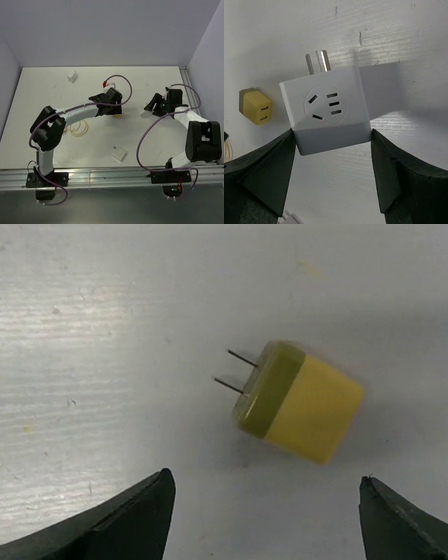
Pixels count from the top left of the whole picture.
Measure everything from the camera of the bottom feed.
Forward distance along the gripper's pointing direction, fingertips to the small yellow plug at (301, 402)? About 1.7 in.
Looking at the image, how far left or right of the fingertips is the small yellow plug at (301, 402)? 0.5 in to the right.
